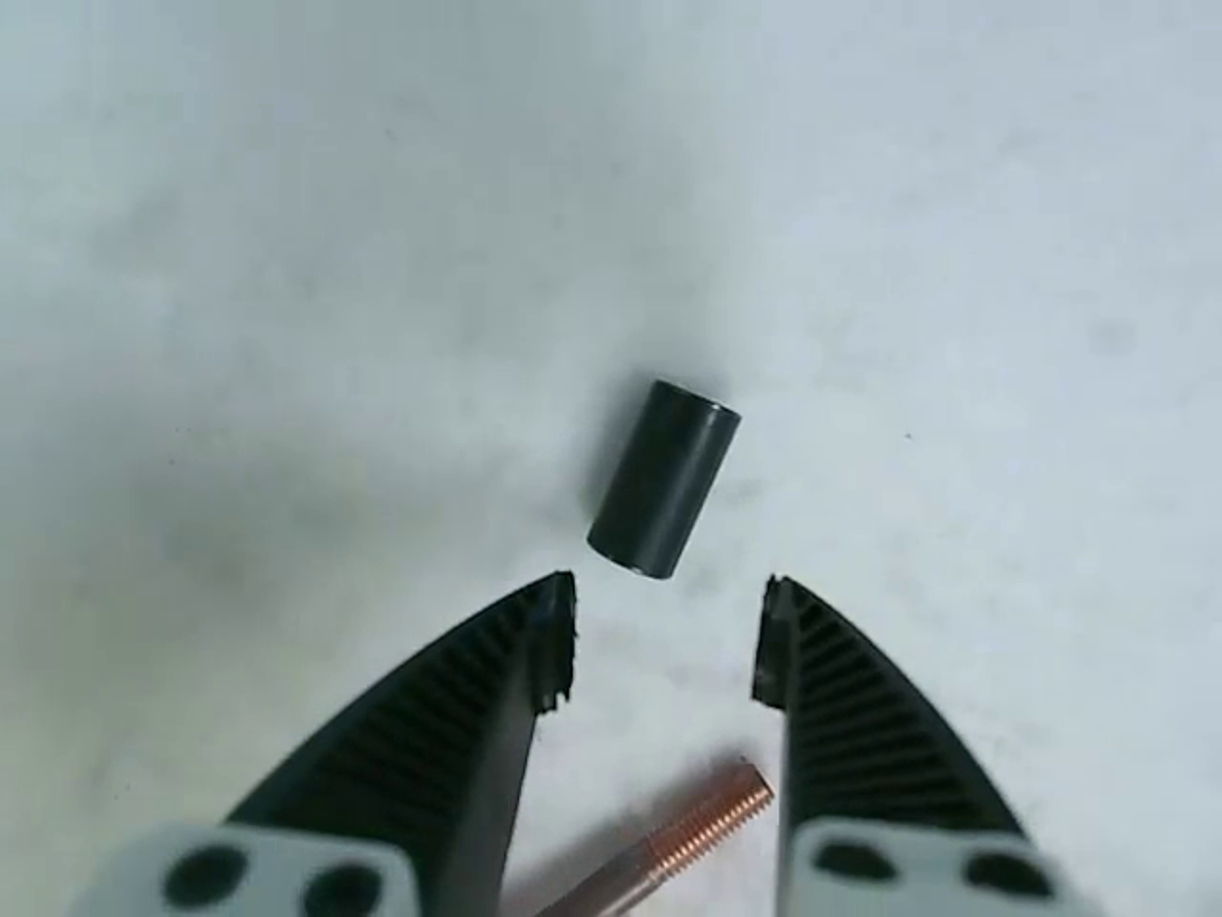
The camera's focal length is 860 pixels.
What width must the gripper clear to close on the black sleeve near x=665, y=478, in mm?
Approximately 17 mm
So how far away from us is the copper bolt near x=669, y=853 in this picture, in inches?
Approximately 6.6 in
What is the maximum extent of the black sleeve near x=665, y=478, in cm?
Approximately 3.3 cm
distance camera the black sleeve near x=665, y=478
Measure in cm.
Approximately 14.9 cm
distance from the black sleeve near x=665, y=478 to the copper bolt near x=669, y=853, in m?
Approximately 0.076 m
